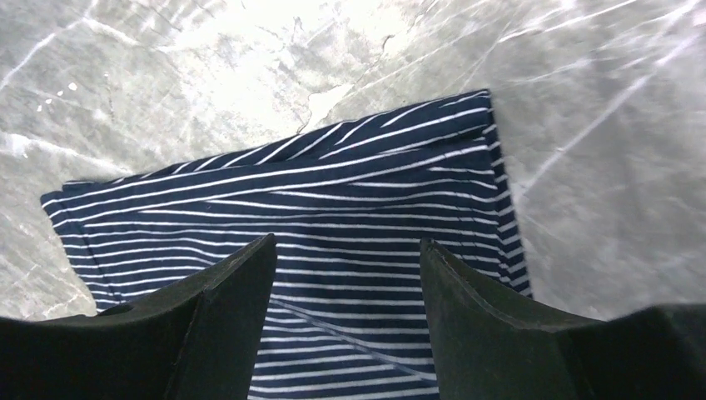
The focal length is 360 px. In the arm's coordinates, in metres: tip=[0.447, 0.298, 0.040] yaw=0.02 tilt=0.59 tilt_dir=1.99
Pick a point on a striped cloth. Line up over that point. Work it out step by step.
Striped cloth: at (388, 179)
Spot straight below the gripper: (357, 227)
Error right in the image ~ 0.014 m
Error up in the image ~ 0.025 m
Image right, in the arm's axes = (cos(yaw), sin(yaw)) = (cos(0.02), sin(0.02)) = (1.000, 0.020)
Image up, in the arm's axes = (-sin(yaw), cos(yaw)) = (-0.020, 1.000)
Move = error right * image right + error up * image up = 0.014 * (1.000, 0.020) + 0.025 * (-0.020, 1.000) = (0.013, 0.025) m
Target = tip + move = (0.447, 0.298) + (0.013, 0.025) = (0.460, 0.323) m
Length of the move = sqrt(0.013**2 + 0.025**2) = 0.028 m
Lined up to begin with (within 0.02 m)? 0.028 >= 0.02, so no
